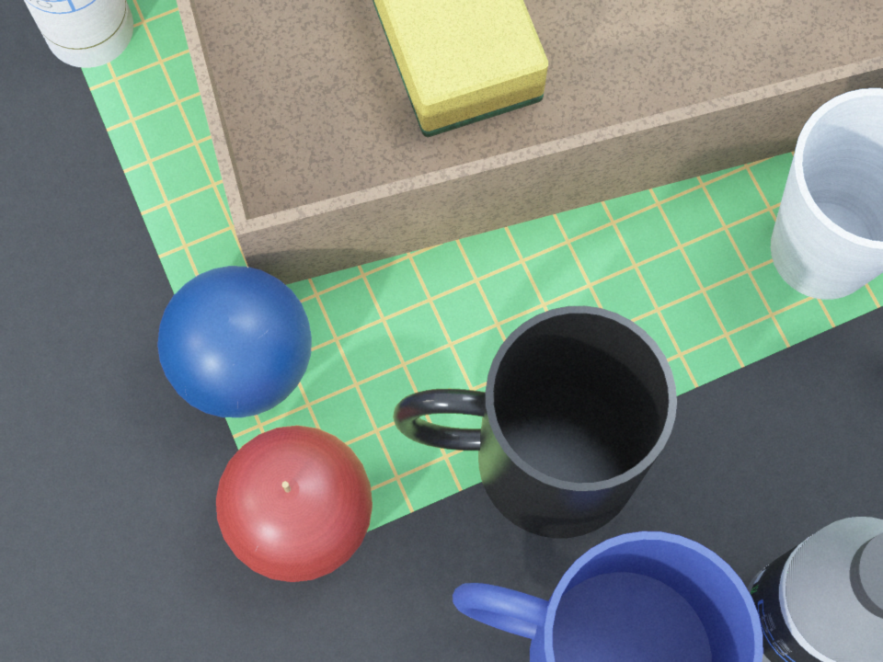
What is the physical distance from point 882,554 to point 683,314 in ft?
0.662

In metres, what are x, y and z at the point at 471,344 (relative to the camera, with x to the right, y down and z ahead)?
(0.014, 0.006, 0.685)

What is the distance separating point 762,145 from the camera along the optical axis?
2.276ft

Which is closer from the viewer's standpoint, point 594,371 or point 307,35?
point 594,371

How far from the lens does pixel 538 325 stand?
57.6 cm

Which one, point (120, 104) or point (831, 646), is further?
point (120, 104)

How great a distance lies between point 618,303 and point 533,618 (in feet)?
0.589

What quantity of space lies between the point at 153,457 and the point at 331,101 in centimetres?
19.1

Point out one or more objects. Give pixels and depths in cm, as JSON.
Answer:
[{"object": "cup", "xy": [841, 194], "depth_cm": 69.1}]

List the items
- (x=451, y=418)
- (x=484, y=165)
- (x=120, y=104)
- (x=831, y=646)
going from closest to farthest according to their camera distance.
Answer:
(x=831, y=646), (x=484, y=165), (x=451, y=418), (x=120, y=104)

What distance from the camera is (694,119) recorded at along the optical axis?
2.096ft

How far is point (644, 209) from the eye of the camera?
0.704m

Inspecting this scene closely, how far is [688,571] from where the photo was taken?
600mm

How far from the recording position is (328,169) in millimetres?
707

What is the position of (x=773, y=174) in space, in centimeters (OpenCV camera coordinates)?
(15.8, -7.5, 70.9)

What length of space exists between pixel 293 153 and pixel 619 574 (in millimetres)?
249

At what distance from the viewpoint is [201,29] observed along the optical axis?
72.8 centimetres

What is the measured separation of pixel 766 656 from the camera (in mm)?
628
